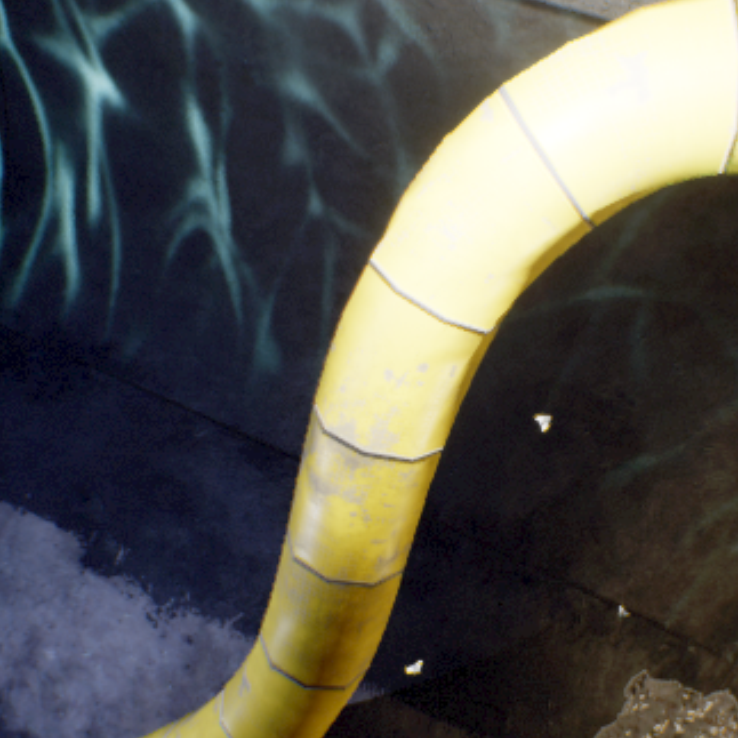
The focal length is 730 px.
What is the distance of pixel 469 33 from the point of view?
8.92ft

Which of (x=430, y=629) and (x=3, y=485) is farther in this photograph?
(x=3, y=485)

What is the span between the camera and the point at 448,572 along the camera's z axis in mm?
3616

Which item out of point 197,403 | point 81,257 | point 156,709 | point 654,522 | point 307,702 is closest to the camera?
point 307,702

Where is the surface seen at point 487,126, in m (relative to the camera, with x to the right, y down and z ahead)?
(0.30, -0.59, 1.87)

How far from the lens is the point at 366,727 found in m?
3.52

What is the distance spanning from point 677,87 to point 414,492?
4.31ft

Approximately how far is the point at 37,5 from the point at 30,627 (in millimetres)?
3277

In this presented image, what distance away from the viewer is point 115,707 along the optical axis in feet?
12.8

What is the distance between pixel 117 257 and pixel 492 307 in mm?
3129

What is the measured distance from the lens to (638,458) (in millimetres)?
3397

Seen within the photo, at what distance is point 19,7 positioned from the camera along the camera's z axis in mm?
4123

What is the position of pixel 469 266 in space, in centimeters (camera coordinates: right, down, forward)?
(27, -25, 190)

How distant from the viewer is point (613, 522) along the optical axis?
11.5 feet

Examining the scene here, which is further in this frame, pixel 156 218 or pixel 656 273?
pixel 156 218

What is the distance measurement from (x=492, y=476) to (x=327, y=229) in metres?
1.43

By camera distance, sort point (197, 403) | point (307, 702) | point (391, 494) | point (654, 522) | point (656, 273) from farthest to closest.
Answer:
1. point (197, 403)
2. point (654, 522)
3. point (656, 273)
4. point (307, 702)
5. point (391, 494)

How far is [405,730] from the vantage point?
11.5ft

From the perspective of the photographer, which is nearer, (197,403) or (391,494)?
(391,494)

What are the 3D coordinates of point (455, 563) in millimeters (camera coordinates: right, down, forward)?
(452, 1003, 3618)

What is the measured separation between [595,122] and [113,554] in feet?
11.9

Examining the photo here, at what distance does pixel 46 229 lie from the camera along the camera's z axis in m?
4.79

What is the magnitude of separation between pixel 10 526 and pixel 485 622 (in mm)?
2929
